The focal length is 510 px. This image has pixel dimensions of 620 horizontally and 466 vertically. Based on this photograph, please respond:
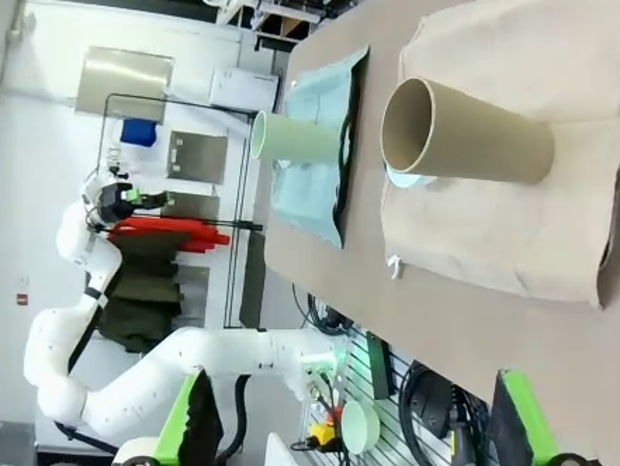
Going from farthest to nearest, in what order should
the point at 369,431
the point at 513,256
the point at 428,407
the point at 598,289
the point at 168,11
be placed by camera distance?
the point at 168,11 > the point at 369,431 > the point at 428,407 > the point at 513,256 > the point at 598,289

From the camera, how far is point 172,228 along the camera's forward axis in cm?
419.2

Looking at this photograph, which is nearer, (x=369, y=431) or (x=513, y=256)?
(x=513, y=256)

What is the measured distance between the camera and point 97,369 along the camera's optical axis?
4199mm

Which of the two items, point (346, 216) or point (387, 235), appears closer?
point (387, 235)

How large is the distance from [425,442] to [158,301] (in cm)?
359.7

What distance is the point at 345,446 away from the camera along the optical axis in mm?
1066

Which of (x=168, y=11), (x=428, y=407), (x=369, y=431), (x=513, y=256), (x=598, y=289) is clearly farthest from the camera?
(x=168, y=11)

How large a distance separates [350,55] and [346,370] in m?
0.701

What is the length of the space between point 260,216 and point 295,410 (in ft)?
6.108

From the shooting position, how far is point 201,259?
4472mm

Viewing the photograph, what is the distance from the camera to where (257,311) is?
447.5 cm

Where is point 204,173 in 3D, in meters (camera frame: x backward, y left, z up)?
(-4.401, 0.929, 0.517)

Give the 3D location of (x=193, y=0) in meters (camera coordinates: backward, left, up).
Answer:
(-4.178, 1.069, 2.069)

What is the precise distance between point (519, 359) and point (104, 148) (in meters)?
4.203

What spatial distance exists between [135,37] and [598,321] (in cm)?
444.9

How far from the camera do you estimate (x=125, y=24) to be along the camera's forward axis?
4.020 m

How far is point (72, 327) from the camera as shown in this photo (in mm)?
1155

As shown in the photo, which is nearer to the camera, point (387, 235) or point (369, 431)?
point (387, 235)

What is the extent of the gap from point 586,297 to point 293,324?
323.1cm

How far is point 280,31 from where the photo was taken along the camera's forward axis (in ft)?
12.124

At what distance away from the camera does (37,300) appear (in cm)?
403.3

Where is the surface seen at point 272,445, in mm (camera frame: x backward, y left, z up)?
(-1430, 120, -631)
